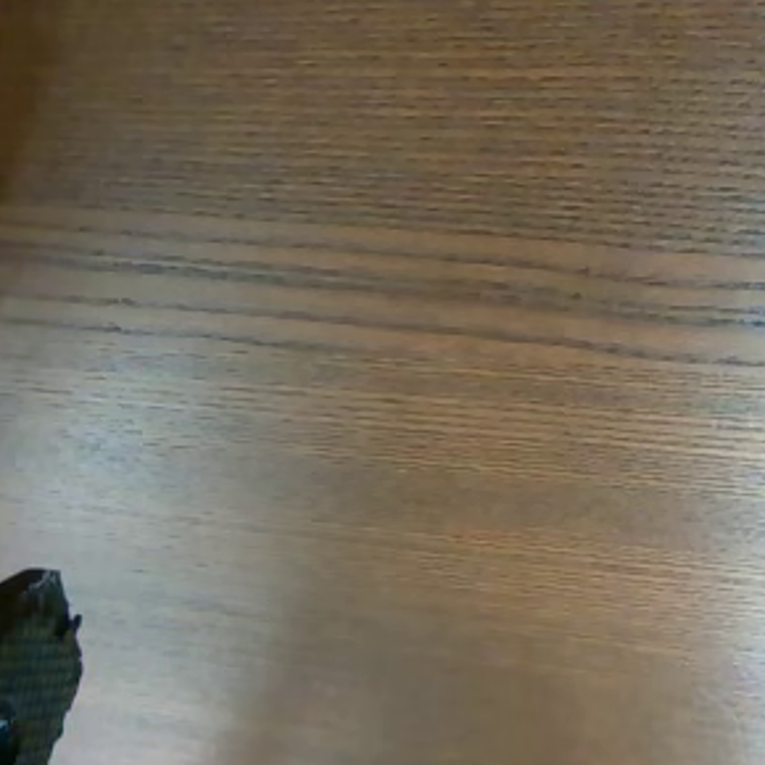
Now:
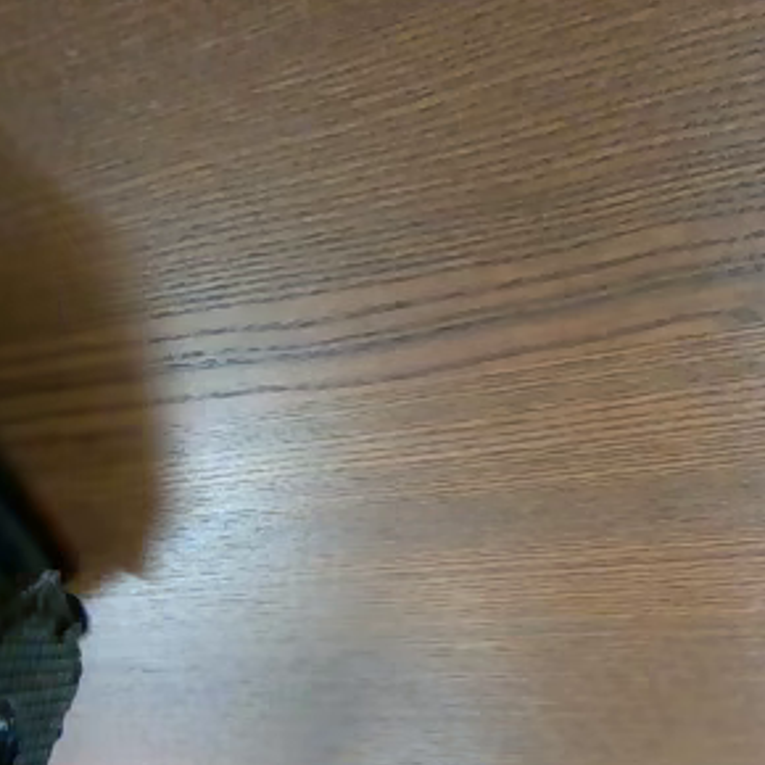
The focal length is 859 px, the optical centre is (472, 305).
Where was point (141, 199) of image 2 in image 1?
[522, 94]
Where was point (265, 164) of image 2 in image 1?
[705, 95]
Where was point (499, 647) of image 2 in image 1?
[681, 656]
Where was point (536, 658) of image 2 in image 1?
[716, 673]
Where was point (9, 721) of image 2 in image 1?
on the gripper
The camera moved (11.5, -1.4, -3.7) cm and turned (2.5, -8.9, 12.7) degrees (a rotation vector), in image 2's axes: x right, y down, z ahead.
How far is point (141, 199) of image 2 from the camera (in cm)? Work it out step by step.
In image 1: (522, 94)
Lens distortion: small
Without the rotation = (522, 94) rotated by (-2.5, 8.9, -12.7) degrees = (612, 109)
Shift in x = 612 − 141 = 471 px
Pixels from centre = 612 − 472 = 140 px
Depth = (focal length × move right − pixels from centre × move ahead) / shift = (859 × 11.5 − 140 × (-3.7)) / 471 = (9878.5 − (-518)) / 471 = 10396.5 / 471 = 22.1 cm
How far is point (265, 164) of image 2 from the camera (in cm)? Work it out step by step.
In image 1: (705, 95)
Lens distortion: small
Without the rotation = (705, 95) rotated by (-2.5, 8.9, -12.7) degrees = (800, 61)
Shift in x = 800 − 265 = 535 px
Pixels from centre = 800 − 472 = 328 px
Depth = (focal length × move right − pixels from centre × move ahead) / shift = (859 × 11.5 − 328 × (-3.7)) / 535 = (9878.5 − (-1213.6)) / 535 = 11092.1 / 535 = 20.7 cm
